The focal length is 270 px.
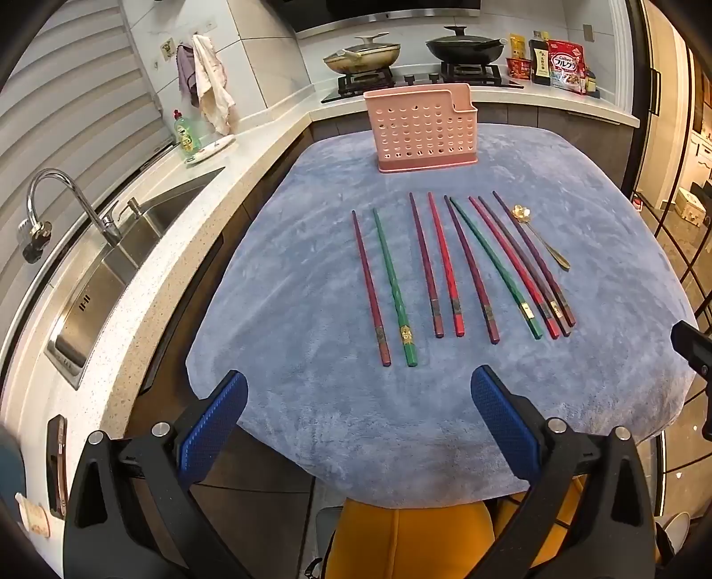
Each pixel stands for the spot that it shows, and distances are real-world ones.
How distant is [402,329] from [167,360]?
1.013 ft

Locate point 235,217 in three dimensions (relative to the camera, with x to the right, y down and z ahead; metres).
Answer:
(-0.231, -0.136, 0.473)

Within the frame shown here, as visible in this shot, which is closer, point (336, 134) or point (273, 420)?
point (273, 420)

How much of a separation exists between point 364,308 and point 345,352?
5.1cm

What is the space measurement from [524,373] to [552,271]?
13.4 cm

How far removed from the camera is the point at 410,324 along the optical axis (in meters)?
0.257

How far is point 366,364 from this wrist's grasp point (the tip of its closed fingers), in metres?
0.114

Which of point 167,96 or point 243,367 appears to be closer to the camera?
point 243,367

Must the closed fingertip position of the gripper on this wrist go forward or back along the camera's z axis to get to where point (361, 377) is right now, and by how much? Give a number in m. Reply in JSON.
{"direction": "forward", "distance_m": 0.102}

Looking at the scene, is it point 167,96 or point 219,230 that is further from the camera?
point 167,96

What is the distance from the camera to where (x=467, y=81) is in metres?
0.747

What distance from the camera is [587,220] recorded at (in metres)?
0.287

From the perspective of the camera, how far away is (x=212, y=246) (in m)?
0.406

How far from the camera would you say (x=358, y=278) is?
12.09 inches

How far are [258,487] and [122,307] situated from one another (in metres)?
0.425

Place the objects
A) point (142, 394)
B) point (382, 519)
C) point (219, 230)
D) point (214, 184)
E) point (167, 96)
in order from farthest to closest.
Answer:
point (167, 96) → point (214, 184) → point (219, 230) → point (142, 394) → point (382, 519)

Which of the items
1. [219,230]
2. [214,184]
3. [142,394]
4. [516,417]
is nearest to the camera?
[516,417]

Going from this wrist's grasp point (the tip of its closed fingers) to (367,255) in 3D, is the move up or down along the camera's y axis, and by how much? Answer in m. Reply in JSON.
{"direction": "up", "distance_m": 0.075}

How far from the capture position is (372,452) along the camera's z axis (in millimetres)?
193

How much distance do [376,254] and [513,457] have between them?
0.279 m

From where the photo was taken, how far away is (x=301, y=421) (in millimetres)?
221

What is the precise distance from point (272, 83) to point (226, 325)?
97.1 cm

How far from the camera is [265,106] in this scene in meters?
0.772

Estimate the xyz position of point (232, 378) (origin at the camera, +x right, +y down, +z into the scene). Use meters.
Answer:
(-0.050, 0.036, 0.098)

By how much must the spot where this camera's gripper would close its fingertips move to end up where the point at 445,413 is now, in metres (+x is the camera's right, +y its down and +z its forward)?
(0.071, 0.066, 0.065)

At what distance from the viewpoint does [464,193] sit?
14.74 inches

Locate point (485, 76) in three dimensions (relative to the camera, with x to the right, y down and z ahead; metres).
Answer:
(0.505, -0.833, 0.745)
